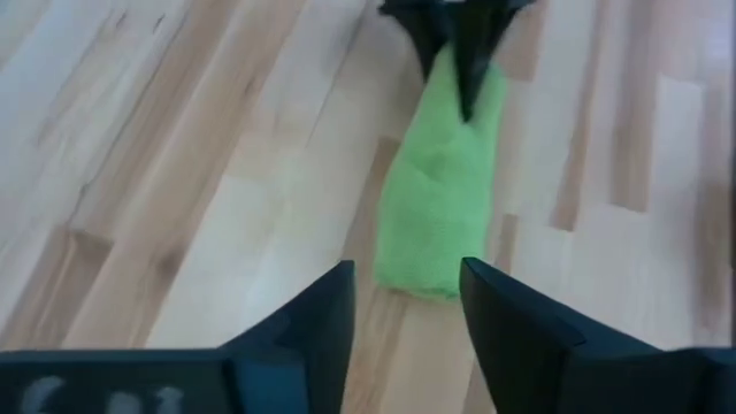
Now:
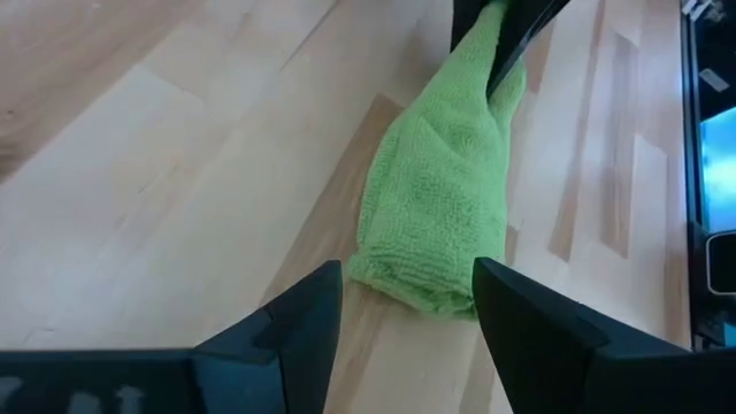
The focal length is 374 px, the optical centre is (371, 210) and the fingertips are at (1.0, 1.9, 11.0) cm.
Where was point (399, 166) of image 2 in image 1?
[390, 205]
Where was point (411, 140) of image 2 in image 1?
[395, 179]
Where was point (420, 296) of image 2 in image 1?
[421, 292]
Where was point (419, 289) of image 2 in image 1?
[416, 288]
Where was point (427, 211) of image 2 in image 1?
[409, 231]
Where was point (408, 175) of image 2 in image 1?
[395, 207]
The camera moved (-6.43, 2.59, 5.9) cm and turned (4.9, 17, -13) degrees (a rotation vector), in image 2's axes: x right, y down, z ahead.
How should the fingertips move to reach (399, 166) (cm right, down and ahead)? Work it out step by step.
In image 1: (390, 205)
Lens distortion: small
Without the rotation = (390, 205) rotated by (-4.9, -17, 13) degrees = (275, 229)
Parallax in x = 275 - 399 = -124 px
Pixels from centre = 275 - 371 = -96 px
Depth = (focal length · move right - pixels from centre · move ahead) / parallax = (374 · (-6.43) - (-96) · 5.9) / (-124) = (-2404.82 - (-566.4)) / (-124) = -1838.42 / (-124) = 14.8 cm
Right of the camera = (x - centre x) · depth / focal length = (399 - 371) · 14.8 / 374 = 1.1 cm
Down from the camera = (y - centre y) · depth / focal length = (166 - 210) · 14.8 / 374 = -1.7 cm
Offset = (right, down, depth) - fingertips = (1.1, -1.7, 14.8) - (1.0, 1.9, 11.0) = (0.1, -3.6, 3.8) cm
Is that point where the fingertips would close? no
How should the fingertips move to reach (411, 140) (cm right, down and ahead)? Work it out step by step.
In image 1: (395, 179)
Lens distortion: small
Without the rotation = (395, 179) rotated by (-4.9, -17, 13) degrees = (286, 204)
Parallax in x = 286 - 411 = -125 px
Pixels from centre = 286 - 371 = -85 px
Depth = (focal length · move right - pixels from centre · move ahead) / parallax = (374 · (-6.43) - (-85) · 5.9) / (-125) = (-2404.82 - (-501.5)) / (-125) = -1903.32 / (-125) = 15.2 cm
Right of the camera = (x - centre x) · depth / focal length = (411 - 371) · 15.2 / 374 = 1.6 cm
Down from the camera = (y - centre y) · depth / focal length = (140 - 210) · 15.2 / 374 = -2.8 cm
Offset = (right, down, depth) - fingertips = (1.6, -2.8, 15.2) - (1.0, 1.9, 11.0) = (0.6, -4.7, 4.2) cm
Is that point where the fingertips would close? no
